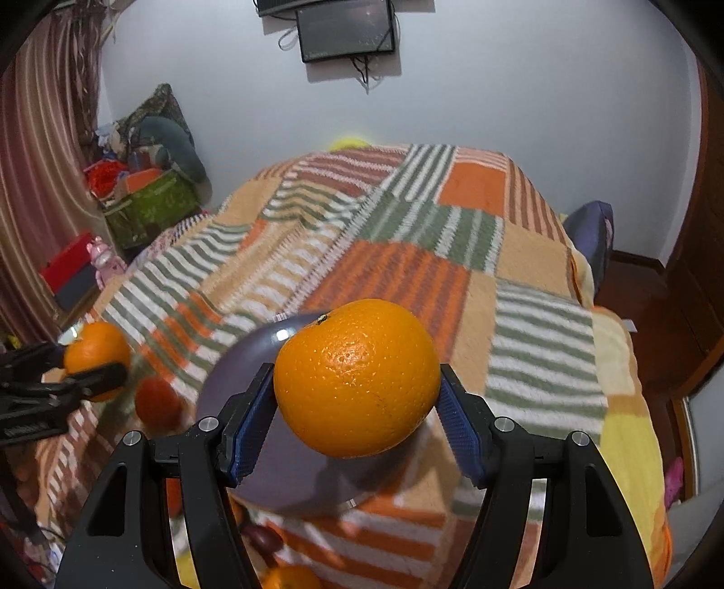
| proximity winner the spot at pixel (242, 267) vs the spot at pixel (404, 142) | the spot at pixel (242, 267) |
| distance camera to the spot at pixel (578, 233) | 94.7 centimetres |
| distance from camera to the spot at pixel (478, 162) | 49.6 centimetres |
